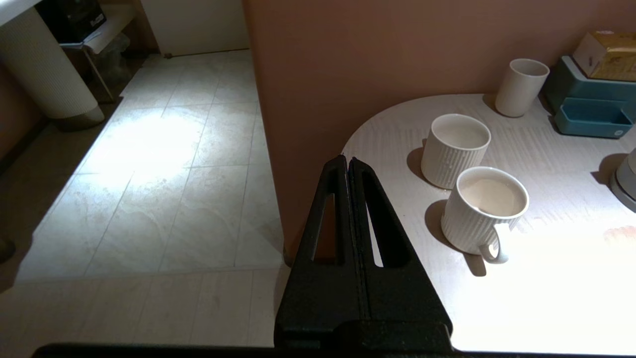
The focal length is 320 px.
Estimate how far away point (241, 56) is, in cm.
271.6
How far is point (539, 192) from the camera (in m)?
0.544
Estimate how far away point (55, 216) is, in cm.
163.8
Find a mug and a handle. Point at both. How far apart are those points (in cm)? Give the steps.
Mug: pixel (489, 200), depth ≈ 47.8 cm
Handle: pixel (502, 229), depth ≈ 40.0 cm
Gap in the image plane ≈ 4.0 cm
Depth gap = 47.8 - 40.0 = 7.8 cm
Total distance = √(gap in the image plane² + depth gap²) = √(4.0² + 7.8²) = 8.8 cm
